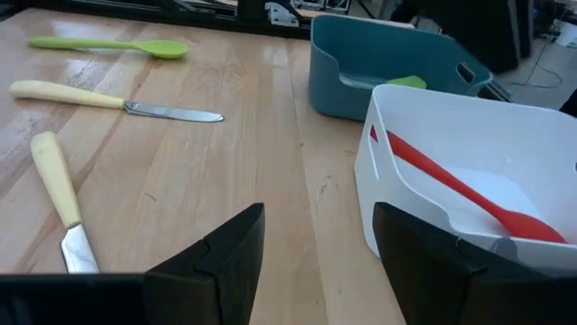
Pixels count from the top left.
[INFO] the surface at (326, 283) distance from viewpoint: 21cm
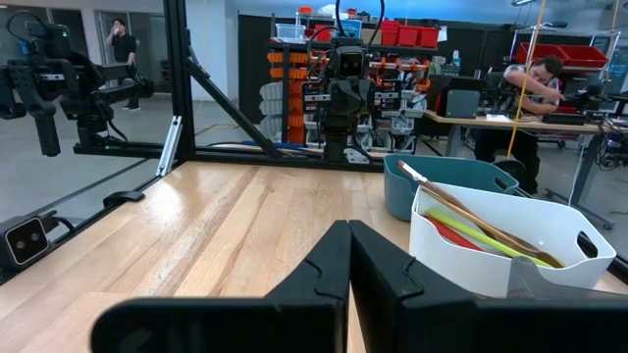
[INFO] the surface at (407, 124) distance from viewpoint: 222cm
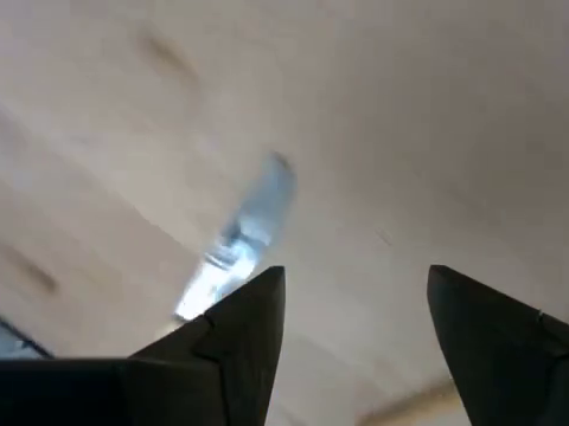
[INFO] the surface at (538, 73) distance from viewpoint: 10cm
